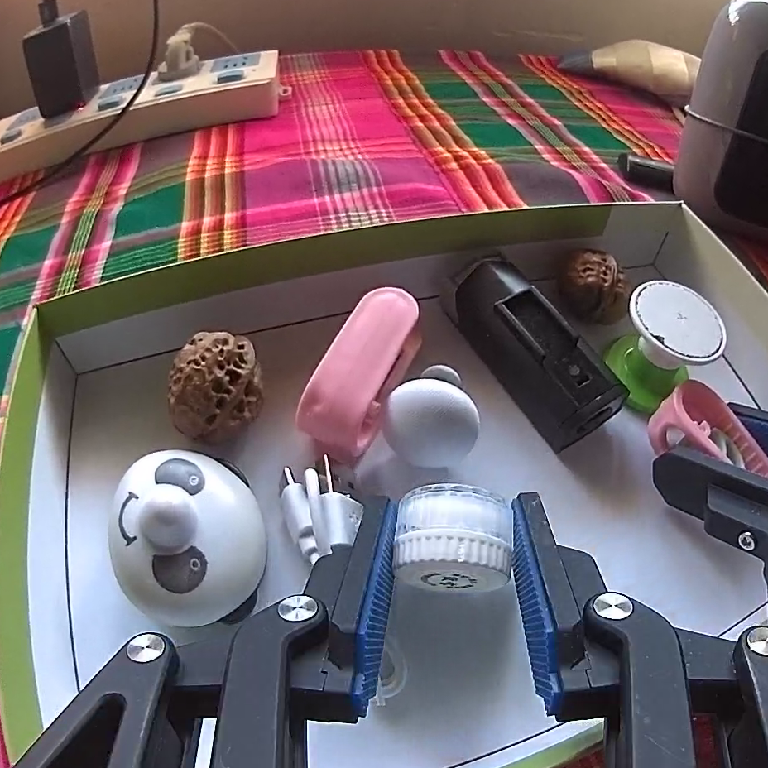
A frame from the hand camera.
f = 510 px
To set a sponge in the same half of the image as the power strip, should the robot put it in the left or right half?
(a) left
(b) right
a
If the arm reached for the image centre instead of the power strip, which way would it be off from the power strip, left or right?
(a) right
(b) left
a
